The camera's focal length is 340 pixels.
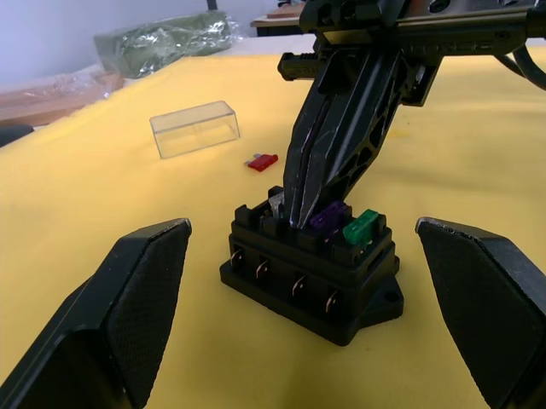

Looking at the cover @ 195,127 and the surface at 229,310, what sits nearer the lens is the surface at 229,310.
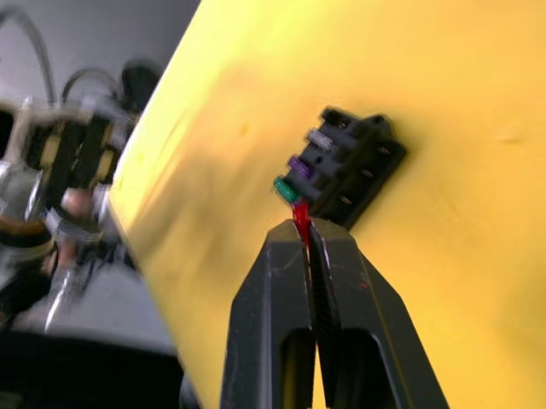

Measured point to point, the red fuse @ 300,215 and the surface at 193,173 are 279 millimeters apart.
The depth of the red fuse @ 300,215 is 94 millimeters.
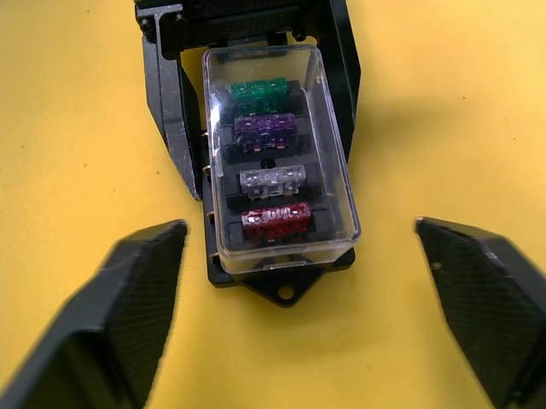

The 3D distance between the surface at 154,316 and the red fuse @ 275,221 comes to 44 millimeters.
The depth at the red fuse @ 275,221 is 103 millimeters.
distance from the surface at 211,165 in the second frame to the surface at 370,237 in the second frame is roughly 199 millimeters
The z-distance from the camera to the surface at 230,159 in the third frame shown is 116 millimeters.
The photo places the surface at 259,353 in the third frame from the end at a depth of 122 millimeters.
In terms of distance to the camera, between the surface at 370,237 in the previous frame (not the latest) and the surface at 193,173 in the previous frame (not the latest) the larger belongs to the surface at 193,173 in the previous frame (not the latest).
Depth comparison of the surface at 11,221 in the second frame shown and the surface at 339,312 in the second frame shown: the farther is the surface at 11,221 in the second frame shown.
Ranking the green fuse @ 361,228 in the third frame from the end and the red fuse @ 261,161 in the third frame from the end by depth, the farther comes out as the red fuse.
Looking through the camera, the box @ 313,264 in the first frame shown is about 125 millimeters away.
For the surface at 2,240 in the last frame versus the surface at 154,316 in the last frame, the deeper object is the surface at 2,240 in the last frame.
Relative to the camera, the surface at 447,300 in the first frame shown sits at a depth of 87 millimeters.
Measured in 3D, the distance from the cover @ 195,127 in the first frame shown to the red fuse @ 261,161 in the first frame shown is 88 millimeters.
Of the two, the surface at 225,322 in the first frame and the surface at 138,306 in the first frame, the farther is the surface at 225,322 in the first frame.
